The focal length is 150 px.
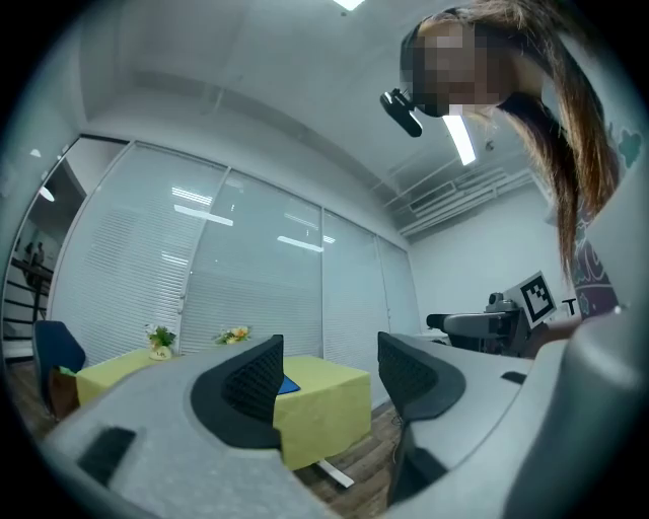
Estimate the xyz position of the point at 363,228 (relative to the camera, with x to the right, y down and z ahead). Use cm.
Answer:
(51.4, -45.2, 221.4)

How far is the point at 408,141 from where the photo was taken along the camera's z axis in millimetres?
1820

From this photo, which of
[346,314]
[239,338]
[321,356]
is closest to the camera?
[239,338]

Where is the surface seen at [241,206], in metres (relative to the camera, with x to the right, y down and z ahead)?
(-0.746, -0.454, 1.174)

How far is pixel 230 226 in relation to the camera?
42.31 inches

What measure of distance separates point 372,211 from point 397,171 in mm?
819

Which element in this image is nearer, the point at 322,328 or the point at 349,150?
the point at 322,328

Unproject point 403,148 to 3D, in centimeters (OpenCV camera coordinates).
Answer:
(115.4, -172.4, 194.3)

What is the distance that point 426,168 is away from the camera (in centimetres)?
221.4

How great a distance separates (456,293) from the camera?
7.014 ft

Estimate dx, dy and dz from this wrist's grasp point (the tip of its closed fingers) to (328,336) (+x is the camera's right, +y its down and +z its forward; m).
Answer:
(-0.015, 0.644, 1.188)

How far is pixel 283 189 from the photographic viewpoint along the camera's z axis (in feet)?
4.897

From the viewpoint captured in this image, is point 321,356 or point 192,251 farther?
point 321,356

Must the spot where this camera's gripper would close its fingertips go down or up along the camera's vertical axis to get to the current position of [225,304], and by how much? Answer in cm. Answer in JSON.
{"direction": "down", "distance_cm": 25.7}

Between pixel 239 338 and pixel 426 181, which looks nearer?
pixel 239 338

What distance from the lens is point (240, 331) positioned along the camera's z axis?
81.7 cm

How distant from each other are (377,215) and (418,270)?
136.9 cm

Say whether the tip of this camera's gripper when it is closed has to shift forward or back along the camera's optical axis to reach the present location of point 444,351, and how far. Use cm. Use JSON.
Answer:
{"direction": "back", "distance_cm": 5.3}

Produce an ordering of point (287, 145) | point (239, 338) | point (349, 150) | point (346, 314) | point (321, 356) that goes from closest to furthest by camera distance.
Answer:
point (239, 338) < point (321, 356) < point (346, 314) < point (287, 145) < point (349, 150)

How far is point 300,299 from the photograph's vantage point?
1.267m

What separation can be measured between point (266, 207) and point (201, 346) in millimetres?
1213

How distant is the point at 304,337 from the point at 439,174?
3335 millimetres

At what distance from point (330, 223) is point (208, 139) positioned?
1626mm

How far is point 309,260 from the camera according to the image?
4.765 ft

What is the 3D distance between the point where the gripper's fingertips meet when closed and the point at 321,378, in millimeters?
731

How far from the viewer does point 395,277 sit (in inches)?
93.92

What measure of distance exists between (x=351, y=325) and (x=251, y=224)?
4.448 feet
